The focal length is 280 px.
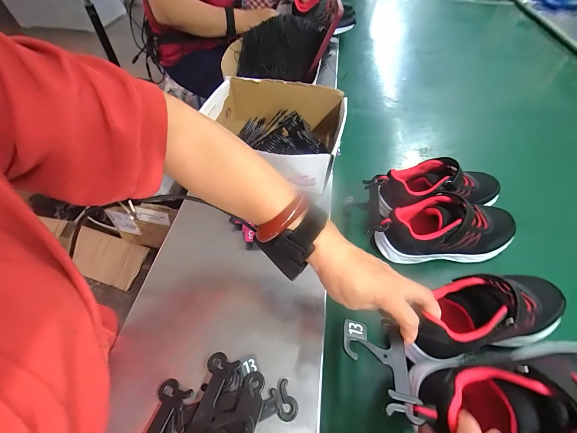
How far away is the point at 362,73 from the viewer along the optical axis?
840 mm

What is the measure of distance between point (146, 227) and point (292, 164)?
61.5 cm

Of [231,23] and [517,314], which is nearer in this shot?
[517,314]

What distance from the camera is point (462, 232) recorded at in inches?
15.22

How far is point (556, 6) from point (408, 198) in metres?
1.511

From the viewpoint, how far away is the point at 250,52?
641mm

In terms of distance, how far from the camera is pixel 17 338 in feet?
0.517

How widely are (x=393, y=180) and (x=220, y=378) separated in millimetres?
360

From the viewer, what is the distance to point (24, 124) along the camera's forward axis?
17.8 cm

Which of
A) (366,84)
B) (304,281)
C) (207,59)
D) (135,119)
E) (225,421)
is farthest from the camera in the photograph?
(207,59)

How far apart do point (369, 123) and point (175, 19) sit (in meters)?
0.630

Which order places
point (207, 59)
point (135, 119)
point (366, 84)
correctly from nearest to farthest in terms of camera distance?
point (135, 119) → point (366, 84) → point (207, 59)

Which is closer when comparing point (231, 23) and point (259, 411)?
point (259, 411)

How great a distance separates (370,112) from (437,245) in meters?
0.422

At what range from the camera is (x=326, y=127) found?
1.865ft

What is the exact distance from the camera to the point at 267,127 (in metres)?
0.495

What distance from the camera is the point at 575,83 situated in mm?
926

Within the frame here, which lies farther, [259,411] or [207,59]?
[207,59]

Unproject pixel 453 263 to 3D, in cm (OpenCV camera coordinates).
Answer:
(25.9, 7.3, 43.9)

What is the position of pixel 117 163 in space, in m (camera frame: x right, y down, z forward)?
(-0.136, -0.042, 0.223)

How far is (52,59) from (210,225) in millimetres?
291

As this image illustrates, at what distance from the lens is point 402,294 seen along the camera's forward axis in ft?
0.915

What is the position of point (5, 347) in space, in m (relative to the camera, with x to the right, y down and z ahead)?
(-0.154, 0.071, 0.152)
